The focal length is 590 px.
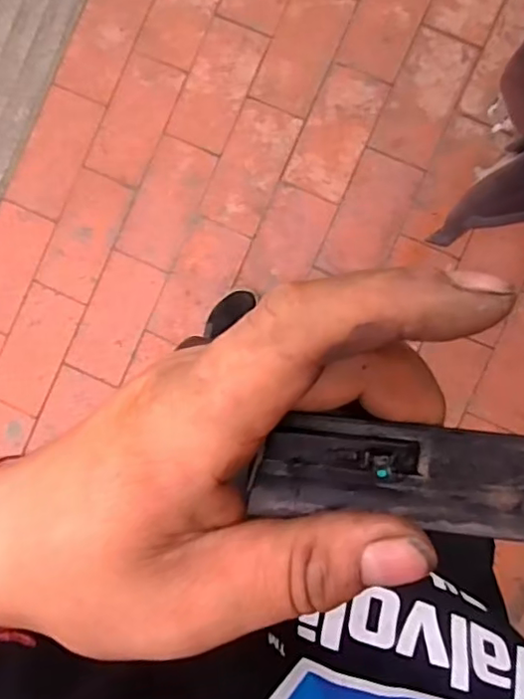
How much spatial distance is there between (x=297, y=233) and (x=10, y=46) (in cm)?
83.4

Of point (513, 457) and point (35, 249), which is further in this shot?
point (35, 249)

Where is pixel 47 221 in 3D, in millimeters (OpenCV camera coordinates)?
(-519, -313, 1437)

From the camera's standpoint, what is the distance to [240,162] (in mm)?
1368

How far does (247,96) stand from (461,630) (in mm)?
1330

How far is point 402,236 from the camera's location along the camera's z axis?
4.461 ft

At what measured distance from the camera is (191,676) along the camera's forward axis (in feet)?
0.63

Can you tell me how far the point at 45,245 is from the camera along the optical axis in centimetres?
144.4

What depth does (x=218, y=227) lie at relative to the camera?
54.81 inches

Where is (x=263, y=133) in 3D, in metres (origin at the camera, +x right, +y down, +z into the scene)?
(0.005, -0.507, 1.373)

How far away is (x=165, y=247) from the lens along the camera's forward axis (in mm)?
1414

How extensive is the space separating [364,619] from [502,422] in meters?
1.23

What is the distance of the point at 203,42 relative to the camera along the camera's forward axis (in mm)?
1380

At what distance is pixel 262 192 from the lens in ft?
4.50

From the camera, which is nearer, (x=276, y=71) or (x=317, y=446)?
(x=317, y=446)

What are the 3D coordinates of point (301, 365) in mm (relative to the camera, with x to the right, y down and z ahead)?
(8, 3, 126)

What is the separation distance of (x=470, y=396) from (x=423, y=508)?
1.30 metres

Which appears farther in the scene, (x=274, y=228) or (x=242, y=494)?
(x=274, y=228)

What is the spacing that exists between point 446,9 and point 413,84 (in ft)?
0.62

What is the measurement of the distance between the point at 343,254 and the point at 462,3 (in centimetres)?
62.6

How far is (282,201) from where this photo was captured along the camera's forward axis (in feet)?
4.55
